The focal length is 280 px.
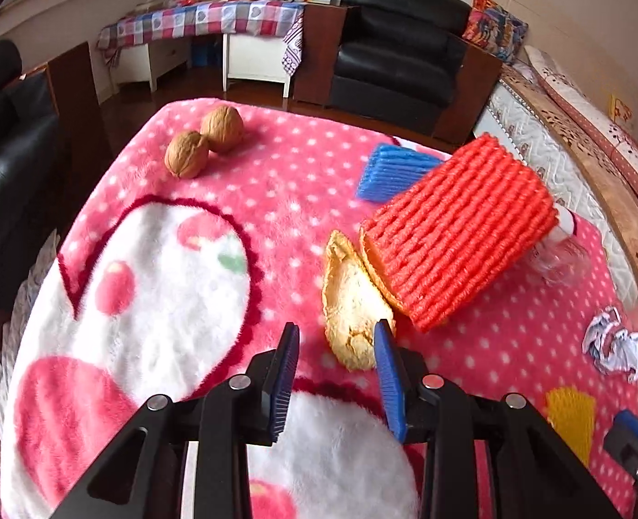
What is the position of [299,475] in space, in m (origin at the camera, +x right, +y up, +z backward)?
(-0.010, -0.095, -0.097)

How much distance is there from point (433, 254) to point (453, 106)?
4.359ft

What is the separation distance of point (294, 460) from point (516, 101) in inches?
50.30

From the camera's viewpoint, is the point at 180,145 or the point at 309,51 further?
the point at 309,51

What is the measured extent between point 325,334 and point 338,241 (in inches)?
2.05

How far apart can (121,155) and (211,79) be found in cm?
167.0

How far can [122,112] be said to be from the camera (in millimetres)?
1147

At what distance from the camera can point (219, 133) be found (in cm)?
18.7

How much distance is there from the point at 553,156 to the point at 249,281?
931 millimetres

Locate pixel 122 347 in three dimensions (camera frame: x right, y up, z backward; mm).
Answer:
(-102, -45, -114)

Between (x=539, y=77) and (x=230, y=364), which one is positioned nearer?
(x=230, y=364)

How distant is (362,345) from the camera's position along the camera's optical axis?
0.430 feet

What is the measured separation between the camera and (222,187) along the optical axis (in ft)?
0.605

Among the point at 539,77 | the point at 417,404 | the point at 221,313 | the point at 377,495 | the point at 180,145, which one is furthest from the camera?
the point at 539,77

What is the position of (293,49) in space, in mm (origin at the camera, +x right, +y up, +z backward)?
(-129, 932, -998)

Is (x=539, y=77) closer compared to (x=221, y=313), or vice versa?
(x=221, y=313)

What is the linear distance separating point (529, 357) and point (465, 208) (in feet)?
0.388

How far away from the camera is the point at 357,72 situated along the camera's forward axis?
1.047 metres

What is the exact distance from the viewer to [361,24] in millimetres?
1148

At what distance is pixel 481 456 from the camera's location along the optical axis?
0.347 feet

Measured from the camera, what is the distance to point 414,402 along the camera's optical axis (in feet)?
0.236

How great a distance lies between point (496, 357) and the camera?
0.141m

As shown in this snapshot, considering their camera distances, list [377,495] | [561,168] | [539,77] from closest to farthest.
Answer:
[377,495] → [561,168] → [539,77]
